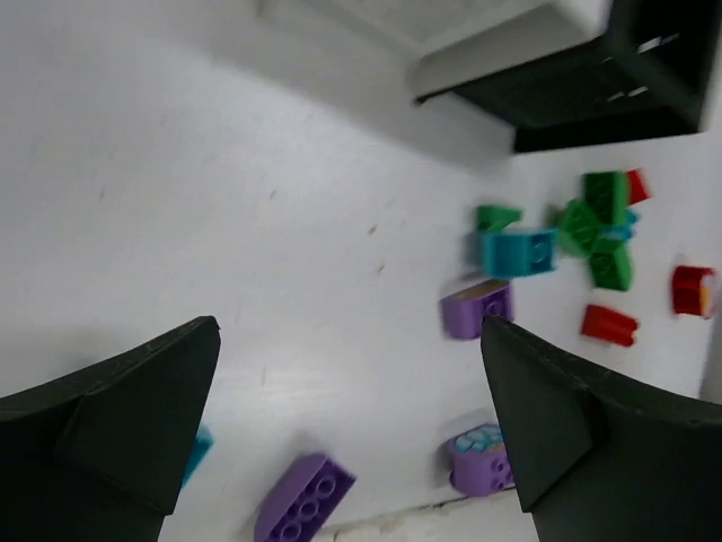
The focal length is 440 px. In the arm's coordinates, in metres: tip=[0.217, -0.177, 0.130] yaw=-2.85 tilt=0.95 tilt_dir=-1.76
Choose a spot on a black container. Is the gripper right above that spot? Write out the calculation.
Black container: pixel (630, 85)
Where the gripper would land: (241, 291)
Error right in the picture ≈ 0.165 m
Error up in the picture ≈ 0.106 m
Picture right, in the arm's axes = (cos(yaw), sin(yaw)) = (cos(-2.85), sin(-2.85)) = (-0.958, -0.287)
Picture up, in the arm's axes = (-sin(yaw), cos(yaw)) = (0.287, -0.958)
Move = error right · picture right + error up · picture up = 0.165 · (-0.958, -0.287) + 0.106 · (0.287, -0.958) = (-0.128, -0.149) m
Goal = tip + move = (0.217, -0.177) + (-0.128, -0.149) = (0.089, -0.326) m
Distance to move = √((-0.128)² + (-0.149)²) = 0.196 m
Lined up (within 0.02 m)? 0.196 ≥ 0.02, so no
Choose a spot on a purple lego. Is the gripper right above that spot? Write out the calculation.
Purple lego: pixel (465, 309)
Where the gripper would land: (241, 291)
Error right in the picture ≈ 0.158 m
Error up in the picture ≈ -0.023 m
Picture right, in the arm's axes = (cos(yaw), sin(yaw)) = (cos(-2.85), sin(-2.85)) = (-0.958, -0.287)
Picture up, in the arm's axes = (-sin(yaw), cos(yaw)) = (0.287, -0.958)
Move = error right · picture right + error up · picture up = 0.158 · (-0.958, -0.287) + (-0.023) · (0.287, -0.958) = (-0.158, -0.023) m
Goal = tip + move = (0.217, -0.177) + (-0.158, -0.023) = (0.059, -0.200) m
Distance to move = √((-0.158)² + (-0.023)²) = 0.160 m
Lined up (within 0.02 m)? 0.160 ≥ 0.02, so no
